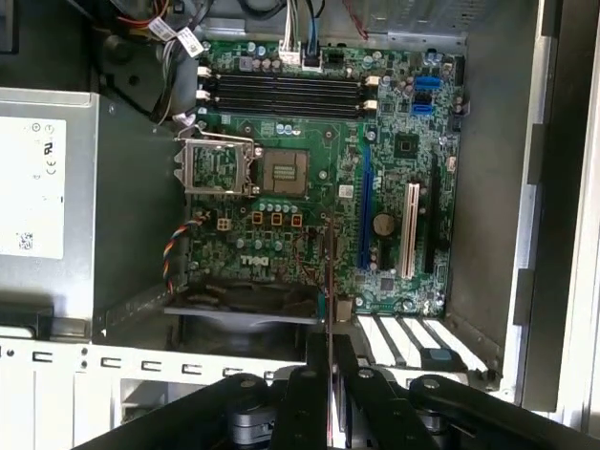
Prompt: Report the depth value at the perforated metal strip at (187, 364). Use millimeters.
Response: 200 mm

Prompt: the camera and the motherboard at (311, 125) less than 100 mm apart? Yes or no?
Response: no

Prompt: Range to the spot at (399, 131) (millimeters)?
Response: 347 mm

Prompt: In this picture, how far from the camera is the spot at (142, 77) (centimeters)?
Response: 36.1 cm

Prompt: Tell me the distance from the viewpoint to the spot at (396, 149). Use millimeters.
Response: 347 mm

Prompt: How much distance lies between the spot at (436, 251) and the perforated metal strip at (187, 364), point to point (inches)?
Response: 9.7 in

